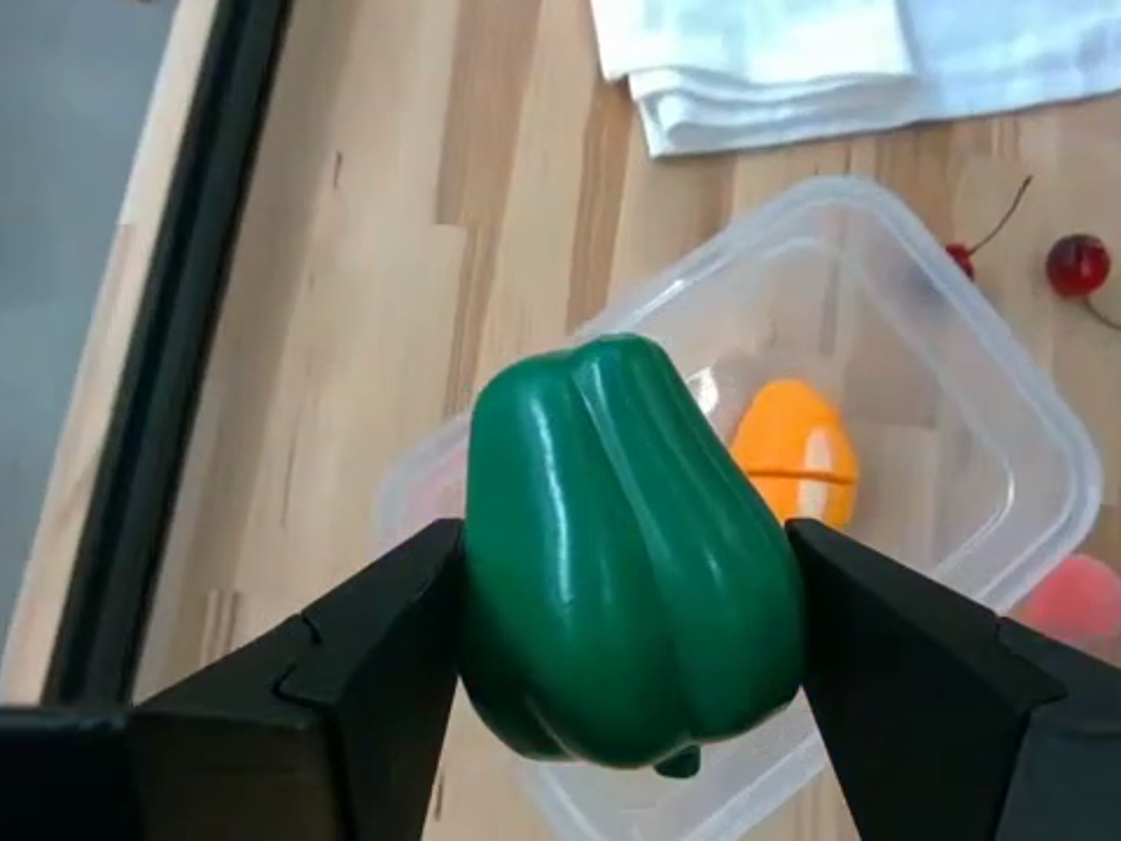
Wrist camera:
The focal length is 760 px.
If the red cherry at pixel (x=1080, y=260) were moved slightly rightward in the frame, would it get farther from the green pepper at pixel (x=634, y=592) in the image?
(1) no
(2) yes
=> 2
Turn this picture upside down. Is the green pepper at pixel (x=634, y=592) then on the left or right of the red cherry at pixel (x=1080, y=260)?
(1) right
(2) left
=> 1
